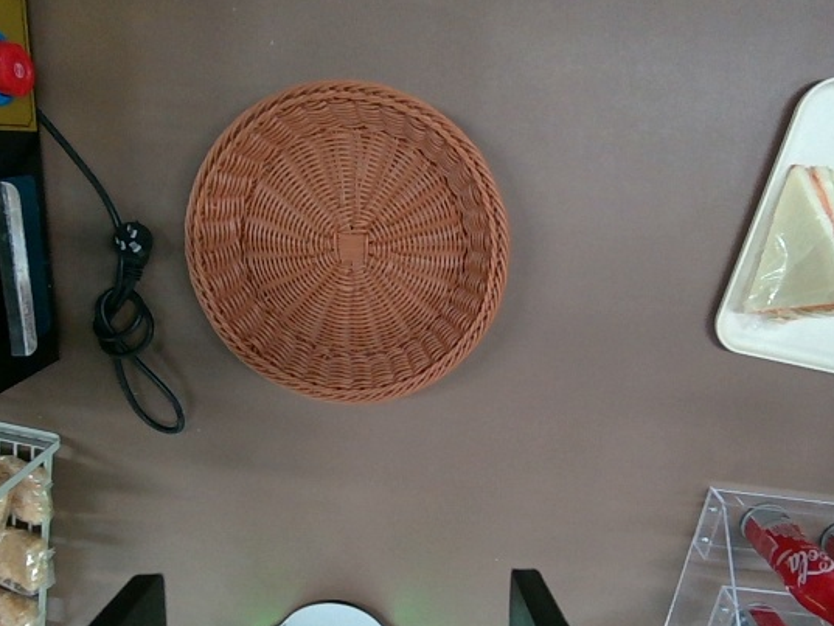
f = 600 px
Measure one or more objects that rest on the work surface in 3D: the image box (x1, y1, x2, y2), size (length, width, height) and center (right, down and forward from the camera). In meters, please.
- round wicker tray: [186, 81, 509, 402]; [0.284, 0.280, 0.054]; [-0.064, -0.062, 0.573] m

